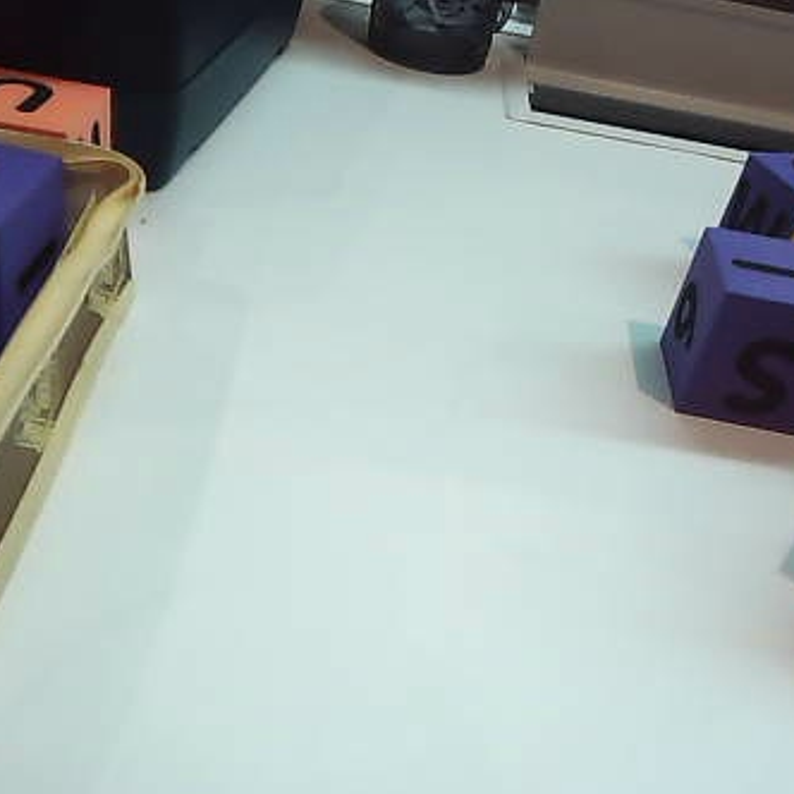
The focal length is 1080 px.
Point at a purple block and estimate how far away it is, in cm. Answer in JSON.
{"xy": [773, 324], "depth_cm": 36.2}
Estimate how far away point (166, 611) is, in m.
0.274
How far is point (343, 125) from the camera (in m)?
0.544
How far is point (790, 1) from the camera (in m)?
0.673
